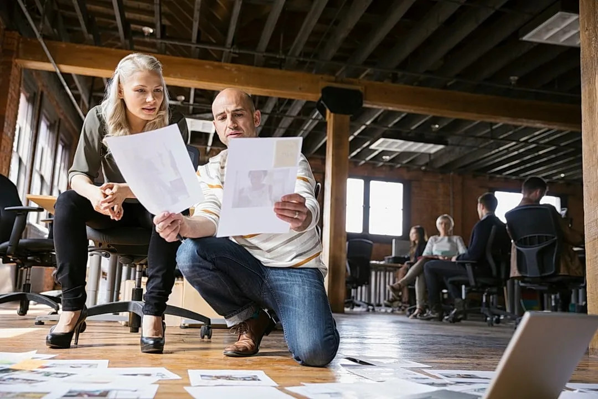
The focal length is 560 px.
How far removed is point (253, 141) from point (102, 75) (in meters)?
5.45

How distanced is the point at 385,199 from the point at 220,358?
34.1ft

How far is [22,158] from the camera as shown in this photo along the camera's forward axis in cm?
702

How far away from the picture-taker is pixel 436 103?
278 inches

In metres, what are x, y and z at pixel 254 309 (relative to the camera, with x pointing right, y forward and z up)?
(-0.15, 1.90, -0.37)

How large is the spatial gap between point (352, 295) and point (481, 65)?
5886 mm

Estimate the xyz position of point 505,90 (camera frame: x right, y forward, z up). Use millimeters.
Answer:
(2806, 7594, 1488)

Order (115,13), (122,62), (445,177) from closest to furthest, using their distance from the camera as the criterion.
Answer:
(122,62) < (115,13) < (445,177)

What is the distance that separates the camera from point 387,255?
1156 centimetres

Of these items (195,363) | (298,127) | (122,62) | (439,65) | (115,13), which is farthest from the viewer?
(298,127)

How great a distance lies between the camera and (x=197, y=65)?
6441 mm

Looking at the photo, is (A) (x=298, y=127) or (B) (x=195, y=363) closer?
(B) (x=195, y=363)

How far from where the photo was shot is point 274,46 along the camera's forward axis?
696 centimetres

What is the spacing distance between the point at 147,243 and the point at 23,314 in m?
2.01

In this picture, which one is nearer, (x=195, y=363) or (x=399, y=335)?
(x=195, y=363)

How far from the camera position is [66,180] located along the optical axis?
9523 mm

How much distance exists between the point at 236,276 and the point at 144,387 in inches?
27.5

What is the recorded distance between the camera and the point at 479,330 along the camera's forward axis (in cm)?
443

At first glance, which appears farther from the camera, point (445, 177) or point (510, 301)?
point (445, 177)

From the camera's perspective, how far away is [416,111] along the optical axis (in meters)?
7.09

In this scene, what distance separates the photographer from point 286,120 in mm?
9453

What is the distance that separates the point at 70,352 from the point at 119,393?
781 mm

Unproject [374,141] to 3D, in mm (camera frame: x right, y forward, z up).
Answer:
(1343, 9922, 1028)
